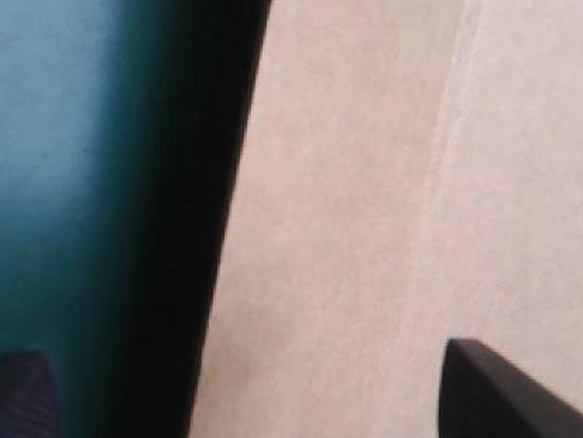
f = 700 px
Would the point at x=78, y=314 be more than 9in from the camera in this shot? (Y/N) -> N
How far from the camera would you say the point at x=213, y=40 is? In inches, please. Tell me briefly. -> Measured from the camera, the point at x=213, y=40 is 6in away.
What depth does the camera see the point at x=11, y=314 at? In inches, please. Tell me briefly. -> From where the picture was taken, the point at x=11, y=314 is about 5in away.
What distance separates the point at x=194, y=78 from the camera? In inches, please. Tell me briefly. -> From the viewpoint of this photo, the point at x=194, y=78 is 6in away.
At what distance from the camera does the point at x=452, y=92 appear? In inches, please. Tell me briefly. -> The point at x=452, y=92 sits 8in from the camera.
